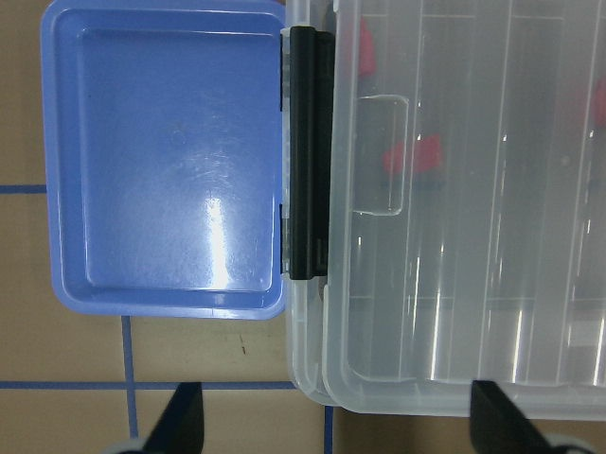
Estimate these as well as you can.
(1) If I want the jaws centered on the blue tray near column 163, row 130 vertically in the wrist view, how far up or down do I go?
Options: up 13 centimeters | down 13 centimeters
Solution: up 13 centimeters
(2) Can you tell how far the blue tray is from the camera?
Options: 25 centimeters | 48 centimeters
Solution: 48 centimeters
(3) what sideways move puts the gripper in line with the blue tray?
Options: left 17 centimeters | right 17 centimeters
Solution: left 17 centimeters
